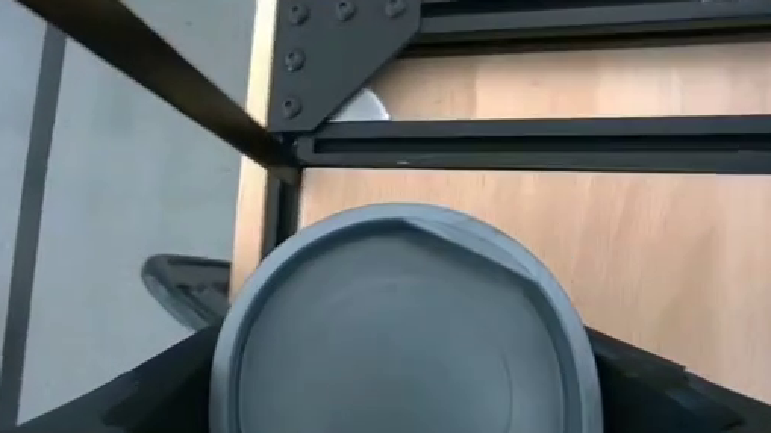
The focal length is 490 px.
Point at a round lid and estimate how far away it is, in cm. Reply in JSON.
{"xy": [405, 379], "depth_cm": 8.8}
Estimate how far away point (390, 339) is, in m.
0.088
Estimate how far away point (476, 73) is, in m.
0.212
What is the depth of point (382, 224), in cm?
8.5
